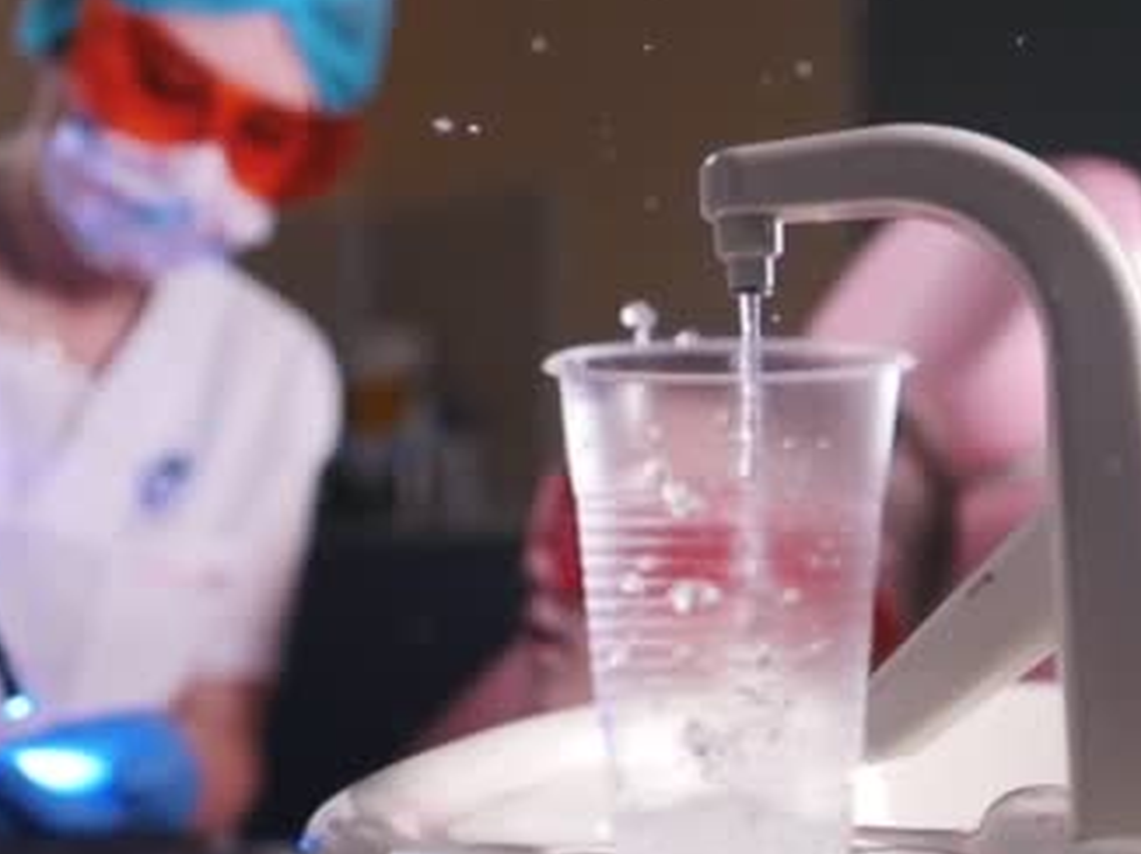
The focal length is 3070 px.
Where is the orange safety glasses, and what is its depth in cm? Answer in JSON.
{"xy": [197, 103], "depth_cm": 166.4}
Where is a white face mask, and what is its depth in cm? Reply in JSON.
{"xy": [145, 201], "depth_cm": 166.4}
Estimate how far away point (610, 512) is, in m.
1.16
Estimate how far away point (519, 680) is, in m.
1.67
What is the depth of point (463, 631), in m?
1.69
